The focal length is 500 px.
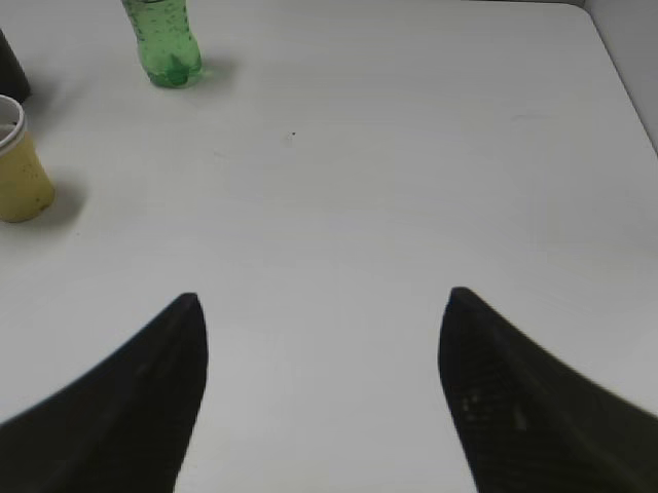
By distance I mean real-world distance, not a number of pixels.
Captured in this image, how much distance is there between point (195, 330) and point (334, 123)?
40.2 cm

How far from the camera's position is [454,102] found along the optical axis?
1.663 ft

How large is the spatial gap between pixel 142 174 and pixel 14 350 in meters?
0.173

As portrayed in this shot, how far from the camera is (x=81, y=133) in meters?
0.481

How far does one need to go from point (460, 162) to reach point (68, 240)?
1.106 feet

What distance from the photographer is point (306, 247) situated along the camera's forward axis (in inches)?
15.79

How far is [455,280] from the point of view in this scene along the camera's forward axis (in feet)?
1.250

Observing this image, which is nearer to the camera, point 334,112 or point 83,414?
point 83,414

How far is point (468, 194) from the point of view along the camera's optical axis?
433mm

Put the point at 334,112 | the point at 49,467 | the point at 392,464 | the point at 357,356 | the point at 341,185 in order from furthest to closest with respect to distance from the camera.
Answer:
the point at 334,112 → the point at 341,185 → the point at 357,356 → the point at 392,464 → the point at 49,467

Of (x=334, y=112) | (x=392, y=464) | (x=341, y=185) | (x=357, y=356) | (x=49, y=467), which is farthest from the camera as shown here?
(x=334, y=112)

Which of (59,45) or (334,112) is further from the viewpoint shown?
(59,45)

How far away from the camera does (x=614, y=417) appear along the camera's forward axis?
7.1cm

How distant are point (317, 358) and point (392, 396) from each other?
0.056 metres

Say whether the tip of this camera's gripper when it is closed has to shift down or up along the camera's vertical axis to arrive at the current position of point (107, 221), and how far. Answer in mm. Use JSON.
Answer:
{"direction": "up", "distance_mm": 31}

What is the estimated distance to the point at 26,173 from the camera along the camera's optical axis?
387mm

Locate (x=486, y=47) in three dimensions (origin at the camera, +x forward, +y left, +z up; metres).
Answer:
(0.562, -0.172, 0.200)

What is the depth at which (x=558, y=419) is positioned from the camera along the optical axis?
0.230ft

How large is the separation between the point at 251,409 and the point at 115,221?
198 millimetres

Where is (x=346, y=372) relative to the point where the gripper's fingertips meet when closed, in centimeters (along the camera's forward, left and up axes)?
(21.8, -1.2, -7.2)

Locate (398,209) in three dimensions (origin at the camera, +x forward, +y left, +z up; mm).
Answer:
(424, -56, 16)

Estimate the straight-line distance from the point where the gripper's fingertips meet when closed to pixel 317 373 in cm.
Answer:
23.0

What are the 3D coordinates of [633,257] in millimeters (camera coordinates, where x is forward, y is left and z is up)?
(393, -234, -23)

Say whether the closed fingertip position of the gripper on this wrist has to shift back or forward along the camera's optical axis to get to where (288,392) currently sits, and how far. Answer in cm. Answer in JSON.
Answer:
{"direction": "forward", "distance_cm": 21.1}

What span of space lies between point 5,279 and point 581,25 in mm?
632

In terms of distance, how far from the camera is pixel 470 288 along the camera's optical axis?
377 millimetres
